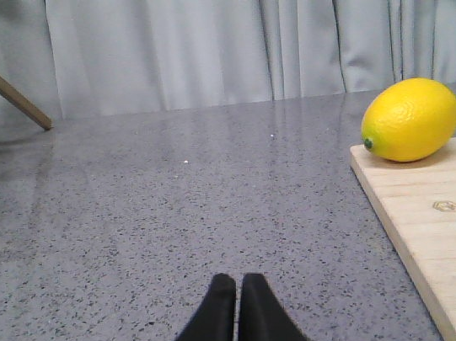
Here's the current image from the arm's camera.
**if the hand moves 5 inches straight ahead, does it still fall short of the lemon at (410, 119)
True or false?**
True.

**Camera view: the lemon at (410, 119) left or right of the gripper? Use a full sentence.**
Relative to the gripper, the lemon at (410, 119) is on the right.

